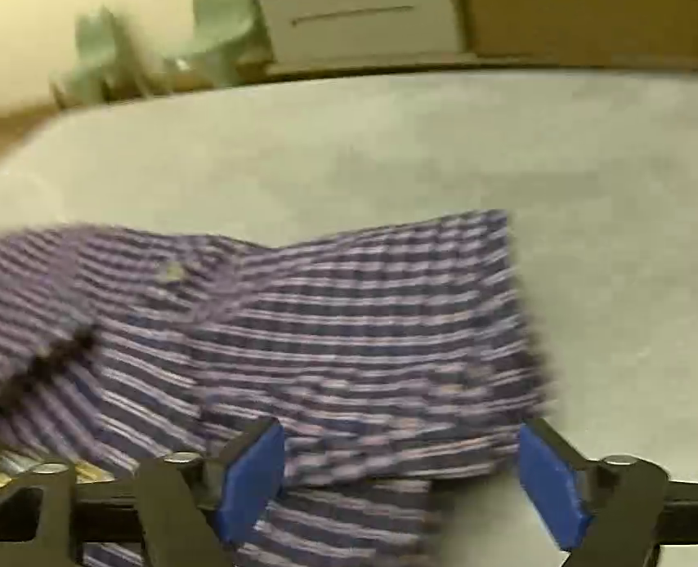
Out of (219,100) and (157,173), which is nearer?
(157,173)

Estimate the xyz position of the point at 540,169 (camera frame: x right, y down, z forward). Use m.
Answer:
(0.131, -0.080, 0.404)

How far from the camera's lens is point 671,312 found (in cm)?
26.5

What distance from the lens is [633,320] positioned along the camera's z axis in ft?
0.882

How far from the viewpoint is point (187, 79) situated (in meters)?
1.977

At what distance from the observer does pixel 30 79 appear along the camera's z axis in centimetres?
283.9

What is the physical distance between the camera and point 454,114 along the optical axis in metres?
0.510

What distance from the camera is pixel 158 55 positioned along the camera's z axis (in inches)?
93.13

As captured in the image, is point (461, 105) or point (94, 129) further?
point (94, 129)

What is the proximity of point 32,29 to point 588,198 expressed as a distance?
310.1 cm

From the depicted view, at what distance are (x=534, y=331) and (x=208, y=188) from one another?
324mm

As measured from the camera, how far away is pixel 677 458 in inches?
7.90

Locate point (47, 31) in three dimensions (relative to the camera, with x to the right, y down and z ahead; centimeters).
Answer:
(-150.2, -123.7, 256.7)

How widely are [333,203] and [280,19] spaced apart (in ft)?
4.696

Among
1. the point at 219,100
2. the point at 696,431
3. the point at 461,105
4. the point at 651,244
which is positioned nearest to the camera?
the point at 696,431

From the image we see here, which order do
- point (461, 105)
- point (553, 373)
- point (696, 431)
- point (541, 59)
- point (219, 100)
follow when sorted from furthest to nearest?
point (541, 59) > point (219, 100) > point (461, 105) > point (553, 373) > point (696, 431)

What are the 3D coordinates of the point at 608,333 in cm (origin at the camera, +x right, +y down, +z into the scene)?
(12.0, 2.3, 26.6)

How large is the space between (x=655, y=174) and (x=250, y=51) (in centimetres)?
181.5

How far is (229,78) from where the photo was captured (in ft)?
6.221

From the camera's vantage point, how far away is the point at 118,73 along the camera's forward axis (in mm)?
2412

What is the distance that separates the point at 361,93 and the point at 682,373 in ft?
1.499

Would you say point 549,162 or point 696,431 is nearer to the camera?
point 696,431

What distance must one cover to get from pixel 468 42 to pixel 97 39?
1.742 meters
